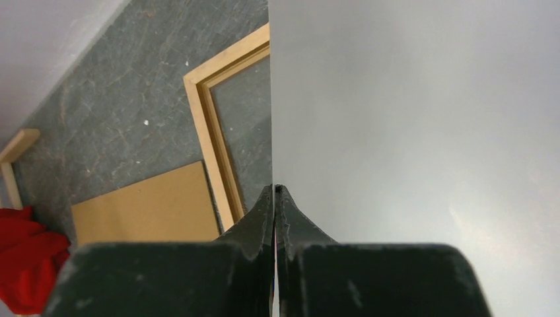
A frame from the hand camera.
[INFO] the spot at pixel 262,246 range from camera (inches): 2.9
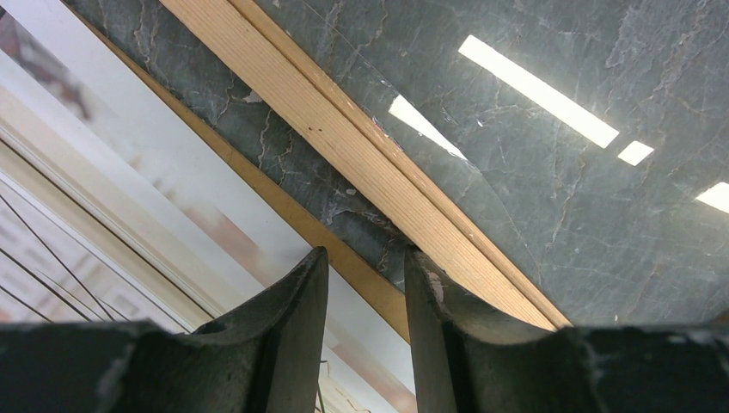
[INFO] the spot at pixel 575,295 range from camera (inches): 6.3
